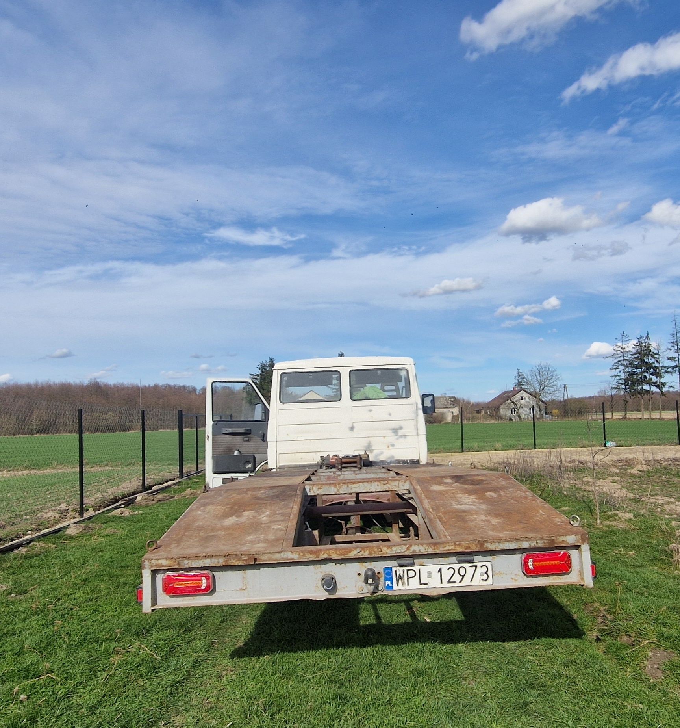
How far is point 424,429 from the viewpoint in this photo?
6789 millimetres

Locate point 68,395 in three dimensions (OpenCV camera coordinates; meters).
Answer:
(-14.58, 1.68, 30.78)

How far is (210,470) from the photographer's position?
7.44m

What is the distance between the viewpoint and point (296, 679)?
3.42 m

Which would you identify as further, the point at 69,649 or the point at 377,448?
the point at 377,448

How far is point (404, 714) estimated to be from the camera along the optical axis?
2.98 m

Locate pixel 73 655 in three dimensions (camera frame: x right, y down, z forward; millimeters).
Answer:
(-1768, 1930, 3793)

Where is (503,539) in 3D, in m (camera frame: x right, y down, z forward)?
(0.88, 0.95, 3.11)

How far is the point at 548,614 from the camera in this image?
439 cm

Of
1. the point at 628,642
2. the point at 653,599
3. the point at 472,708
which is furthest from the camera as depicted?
the point at 653,599

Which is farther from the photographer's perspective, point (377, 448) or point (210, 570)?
point (377, 448)

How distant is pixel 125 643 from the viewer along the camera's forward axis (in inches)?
157

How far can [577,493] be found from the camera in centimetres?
955

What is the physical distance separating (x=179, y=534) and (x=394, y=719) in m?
1.53

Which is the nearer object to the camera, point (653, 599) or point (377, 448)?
point (653, 599)

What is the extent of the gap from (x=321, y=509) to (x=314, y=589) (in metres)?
1.54

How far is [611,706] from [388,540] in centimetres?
208

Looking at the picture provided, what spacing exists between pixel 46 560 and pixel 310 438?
3137mm

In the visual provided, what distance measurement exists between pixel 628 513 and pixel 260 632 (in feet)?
19.1

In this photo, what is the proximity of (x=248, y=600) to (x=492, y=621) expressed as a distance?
2189 mm

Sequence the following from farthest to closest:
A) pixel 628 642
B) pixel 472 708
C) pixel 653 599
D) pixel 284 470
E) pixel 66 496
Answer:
pixel 66 496 > pixel 284 470 > pixel 653 599 > pixel 628 642 > pixel 472 708

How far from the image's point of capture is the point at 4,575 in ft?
18.5

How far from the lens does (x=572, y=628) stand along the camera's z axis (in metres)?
4.12
